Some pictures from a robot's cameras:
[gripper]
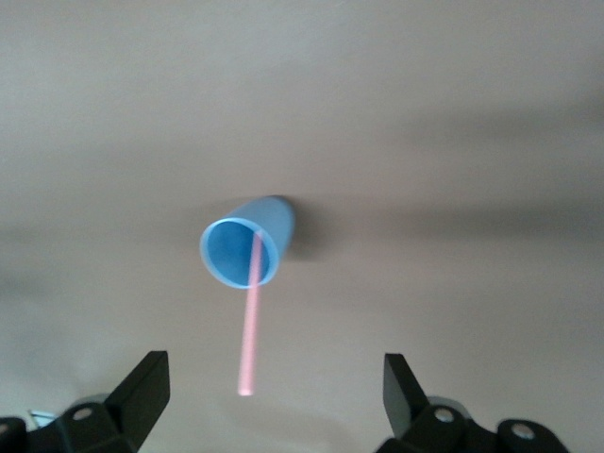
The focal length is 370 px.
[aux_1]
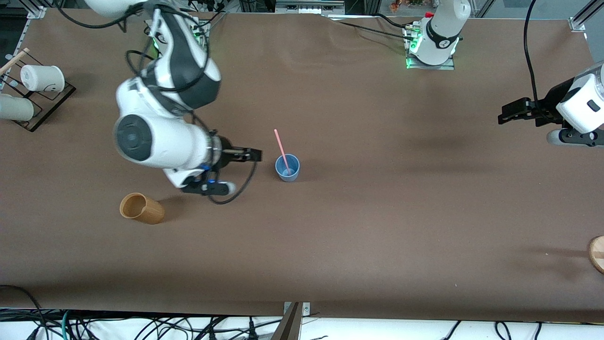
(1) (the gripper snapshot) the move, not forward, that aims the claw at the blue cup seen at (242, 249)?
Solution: 5.9 cm left, 0.3 cm up.
